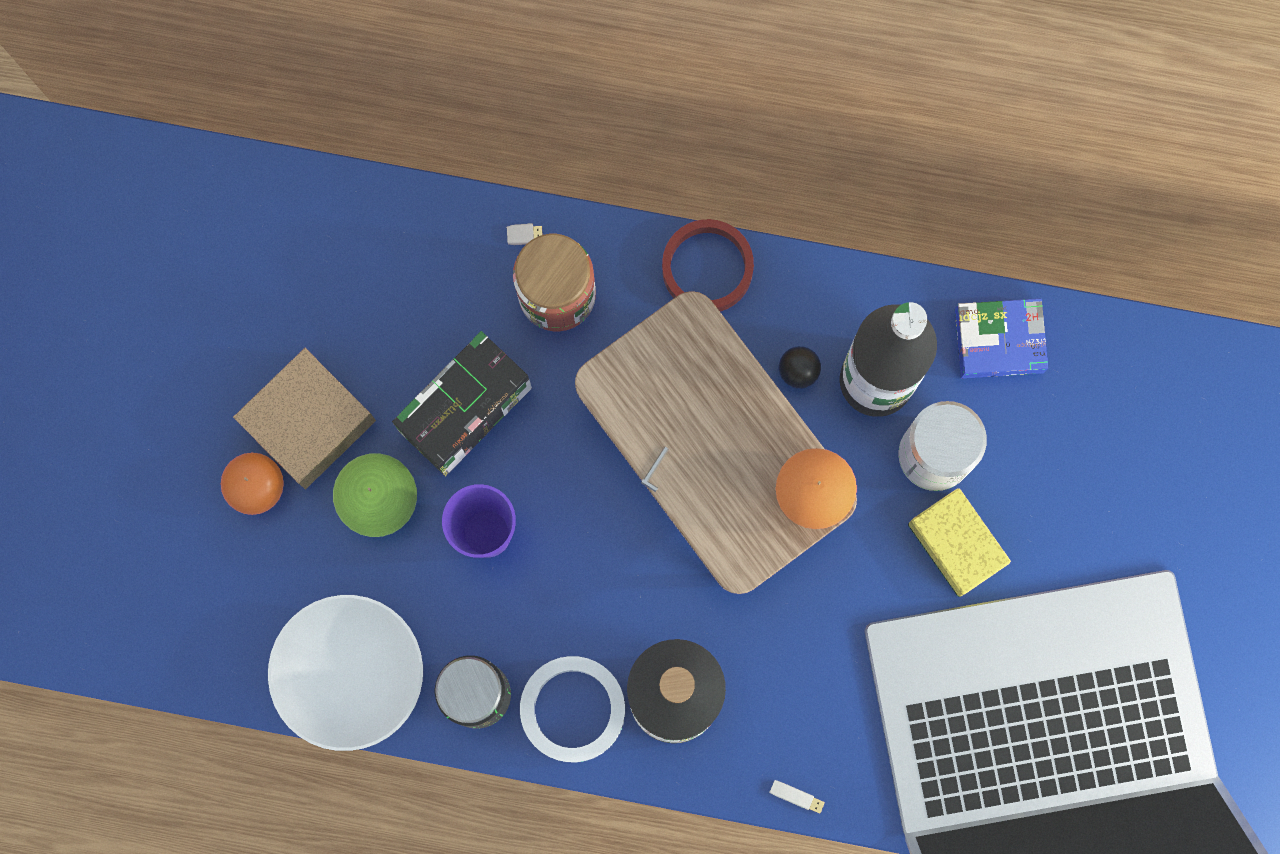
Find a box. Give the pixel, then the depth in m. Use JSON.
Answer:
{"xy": [1001, 338], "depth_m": 2.262}

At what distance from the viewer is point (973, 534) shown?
222.3 centimetres

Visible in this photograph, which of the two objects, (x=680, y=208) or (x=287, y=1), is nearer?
(x=287, y=1)

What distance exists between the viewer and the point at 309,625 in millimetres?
2226

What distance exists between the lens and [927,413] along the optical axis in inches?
85.38

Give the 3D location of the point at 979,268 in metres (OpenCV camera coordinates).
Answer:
(0.441, -0.206, 2.931)

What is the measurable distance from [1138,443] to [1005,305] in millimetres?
194

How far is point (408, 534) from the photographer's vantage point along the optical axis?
2264 millimetres

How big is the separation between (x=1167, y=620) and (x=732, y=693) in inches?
17.20

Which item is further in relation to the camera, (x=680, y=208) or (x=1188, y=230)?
(x=680, y=208)

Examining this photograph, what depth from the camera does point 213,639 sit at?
88.54 inches

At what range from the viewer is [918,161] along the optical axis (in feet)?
8.262

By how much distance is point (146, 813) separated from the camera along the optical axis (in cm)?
309.7

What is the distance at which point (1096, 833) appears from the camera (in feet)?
7.055

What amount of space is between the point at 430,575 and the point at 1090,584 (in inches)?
25.89

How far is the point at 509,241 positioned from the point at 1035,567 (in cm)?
62.5

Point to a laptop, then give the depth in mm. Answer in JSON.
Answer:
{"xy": [1053, 726], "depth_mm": 2217}

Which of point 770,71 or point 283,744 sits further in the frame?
point 283,744

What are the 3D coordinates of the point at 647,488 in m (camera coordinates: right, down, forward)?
(0.007, 0.059, 2.180)
